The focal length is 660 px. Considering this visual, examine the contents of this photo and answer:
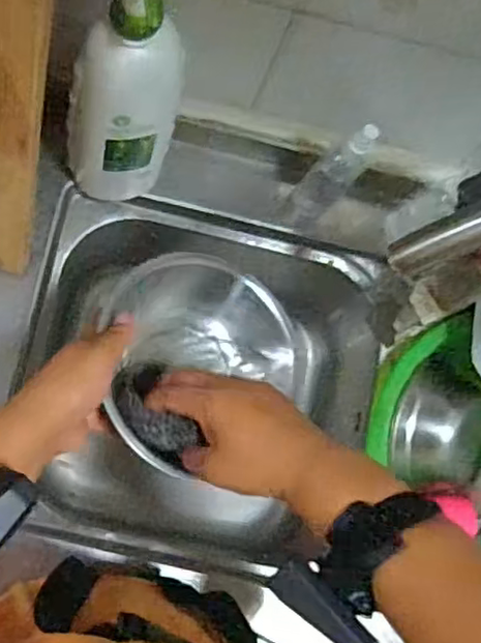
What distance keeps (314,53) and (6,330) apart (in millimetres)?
397

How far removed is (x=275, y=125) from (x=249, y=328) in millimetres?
246

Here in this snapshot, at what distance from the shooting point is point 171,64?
0.536 meters

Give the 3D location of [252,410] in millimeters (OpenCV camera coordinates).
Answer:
(6, 61, 443)

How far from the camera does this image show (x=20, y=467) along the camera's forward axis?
41.2 cm

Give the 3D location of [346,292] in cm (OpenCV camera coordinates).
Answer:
(12.0, -2.9, 83.9)

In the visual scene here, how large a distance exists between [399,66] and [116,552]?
1.740 feet

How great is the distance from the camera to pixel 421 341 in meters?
0.732

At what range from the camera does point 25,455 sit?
416 mm

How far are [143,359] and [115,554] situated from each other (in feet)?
0.694

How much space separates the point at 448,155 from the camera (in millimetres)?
725

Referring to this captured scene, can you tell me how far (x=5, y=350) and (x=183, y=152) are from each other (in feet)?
0.914

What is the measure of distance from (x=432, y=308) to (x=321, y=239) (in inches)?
5.49

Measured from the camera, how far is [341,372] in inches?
33.21

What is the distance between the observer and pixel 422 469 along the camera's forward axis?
724 mm

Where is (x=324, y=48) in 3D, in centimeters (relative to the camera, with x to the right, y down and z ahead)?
(7.1, -25.1, 68.1)

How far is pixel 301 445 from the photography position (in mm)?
432

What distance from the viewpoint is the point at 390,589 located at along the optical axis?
1.230ft
